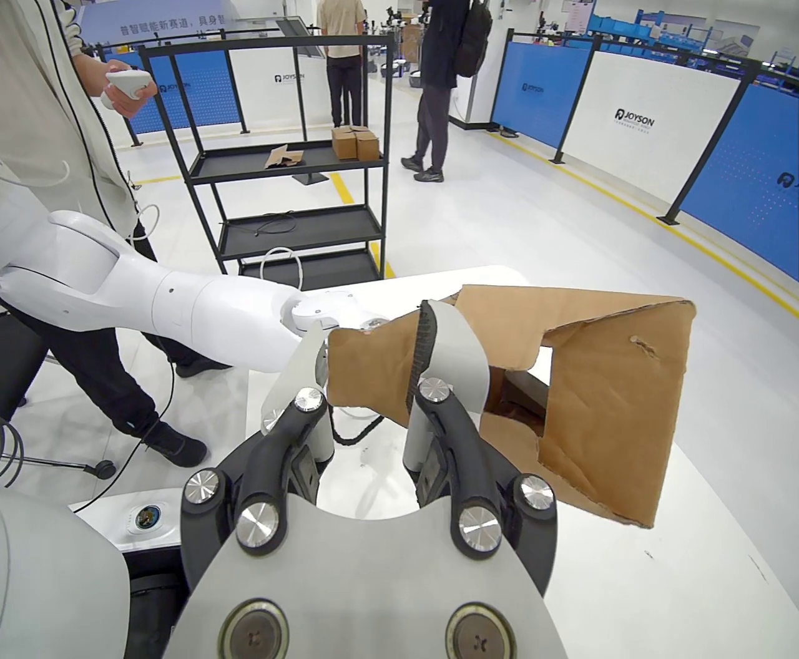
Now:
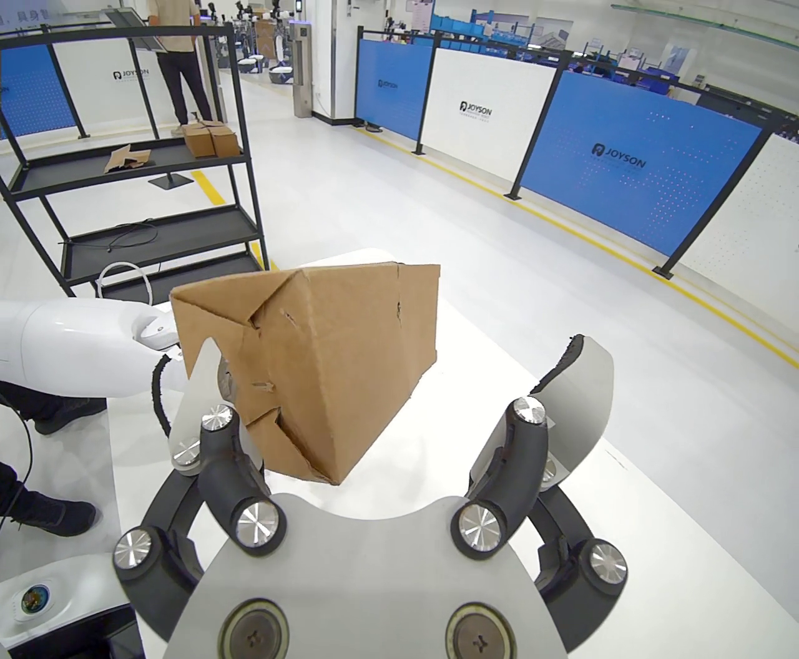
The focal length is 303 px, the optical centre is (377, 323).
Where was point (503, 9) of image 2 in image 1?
[675, 10]
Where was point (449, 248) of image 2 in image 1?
[576, 270]
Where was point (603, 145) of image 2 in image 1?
[792, 175]
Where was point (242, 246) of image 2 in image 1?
[363, 243]
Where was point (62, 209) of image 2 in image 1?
[225, 195]
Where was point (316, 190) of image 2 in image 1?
[438, 195]
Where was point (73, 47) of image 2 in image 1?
[246, 53]
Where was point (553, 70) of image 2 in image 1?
[736, 81]
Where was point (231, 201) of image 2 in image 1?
[360, 201]
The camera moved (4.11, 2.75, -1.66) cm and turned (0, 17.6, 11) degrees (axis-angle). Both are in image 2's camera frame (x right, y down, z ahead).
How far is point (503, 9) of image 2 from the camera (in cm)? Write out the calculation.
In image 1: (675, 10)
Lens distortion: too large to triangulate
Depth: about 333.8 cm
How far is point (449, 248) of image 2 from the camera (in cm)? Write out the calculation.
In image 1: (576, 270)
Lens distortion: too large to triangulate
Depth: about 202.0 cm
